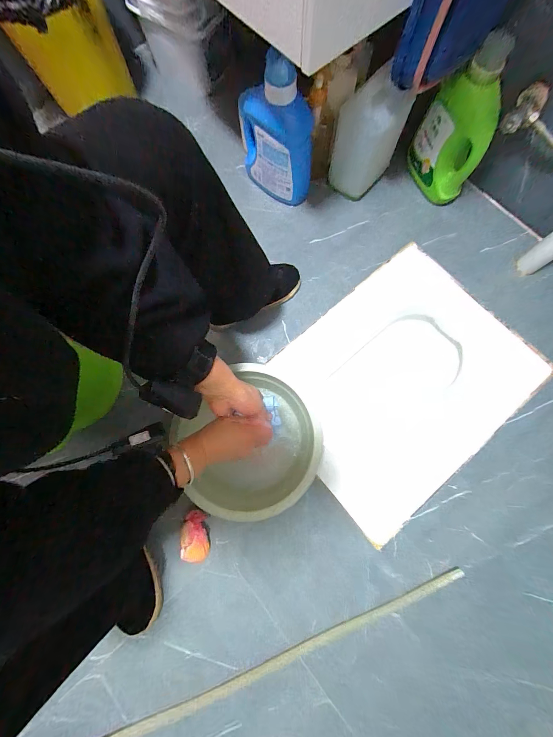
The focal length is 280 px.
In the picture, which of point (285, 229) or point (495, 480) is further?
point (285, 229)

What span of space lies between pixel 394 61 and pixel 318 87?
13.3 centimetres

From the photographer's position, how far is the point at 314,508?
1.922ft

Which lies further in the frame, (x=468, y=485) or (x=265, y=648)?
(x=468, y=485)

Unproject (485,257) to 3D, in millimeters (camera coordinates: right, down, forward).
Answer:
(524, -279, 706)

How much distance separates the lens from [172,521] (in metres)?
0.572

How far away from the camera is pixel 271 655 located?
516mm

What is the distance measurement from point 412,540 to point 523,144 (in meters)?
0.843

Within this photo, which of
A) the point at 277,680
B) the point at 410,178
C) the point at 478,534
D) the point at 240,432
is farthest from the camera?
the point at 410,178

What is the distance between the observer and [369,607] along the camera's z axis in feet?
1.749

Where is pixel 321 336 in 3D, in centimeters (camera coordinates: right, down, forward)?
(11.0, -7.8, 69.0)

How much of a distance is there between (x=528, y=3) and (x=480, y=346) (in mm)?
581

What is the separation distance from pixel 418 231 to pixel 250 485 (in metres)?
0.735

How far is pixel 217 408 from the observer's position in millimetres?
423

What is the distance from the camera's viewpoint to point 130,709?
499 mm

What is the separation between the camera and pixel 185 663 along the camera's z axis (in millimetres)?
518

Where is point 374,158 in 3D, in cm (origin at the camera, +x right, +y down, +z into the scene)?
(23.2, -49.6, 66.8)

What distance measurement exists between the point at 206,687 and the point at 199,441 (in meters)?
0.473

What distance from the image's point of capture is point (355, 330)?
0.726 m

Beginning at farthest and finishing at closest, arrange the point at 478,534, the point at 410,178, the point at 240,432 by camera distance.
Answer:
the point at 410,178 → the point at 478,534 → the point at 240,432

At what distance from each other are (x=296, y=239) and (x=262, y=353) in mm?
310

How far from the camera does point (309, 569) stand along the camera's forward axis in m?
0.562

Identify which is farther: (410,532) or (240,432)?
(410,532)
